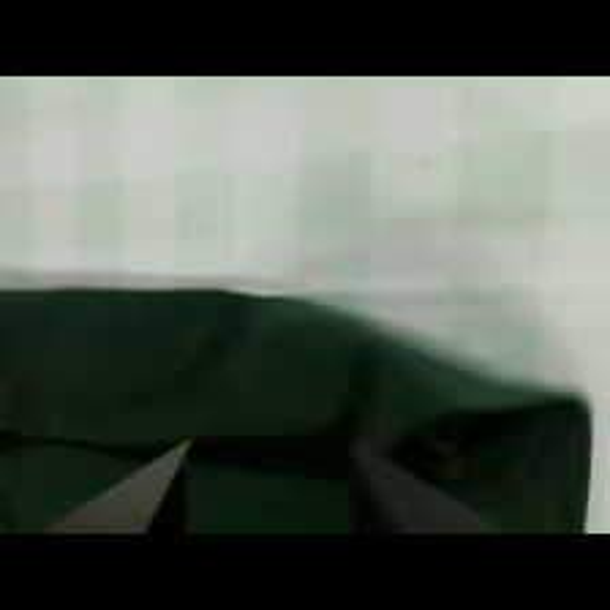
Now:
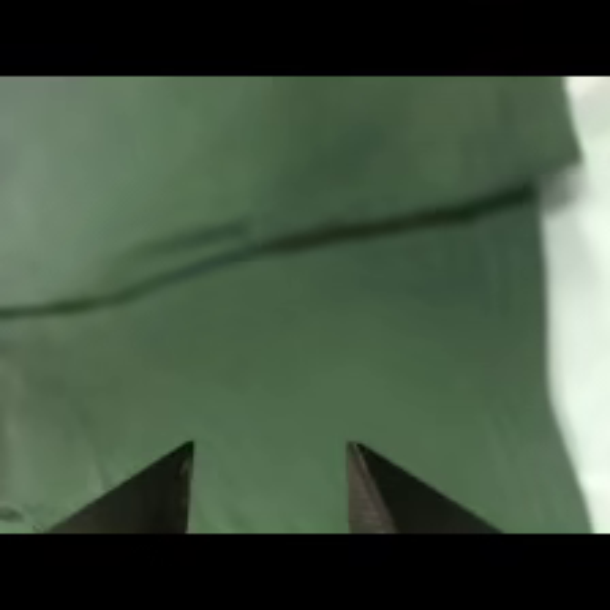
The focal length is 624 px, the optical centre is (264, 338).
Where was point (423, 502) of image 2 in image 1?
on the gripper
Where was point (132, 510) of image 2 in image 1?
on the gripper
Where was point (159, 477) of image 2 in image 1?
on the gripper
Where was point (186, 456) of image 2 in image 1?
on the gripper
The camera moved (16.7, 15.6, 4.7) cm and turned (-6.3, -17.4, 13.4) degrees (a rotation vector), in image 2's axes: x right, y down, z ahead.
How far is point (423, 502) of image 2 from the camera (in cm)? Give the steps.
Match in image 1: it moves with the camera, so can't triangulate
Depth by eye: about 14.7 cm
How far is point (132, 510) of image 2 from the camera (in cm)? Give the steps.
Match in image 1: it moves with the camera, so can't triangulate
Depth by eye: about 14.2 cm
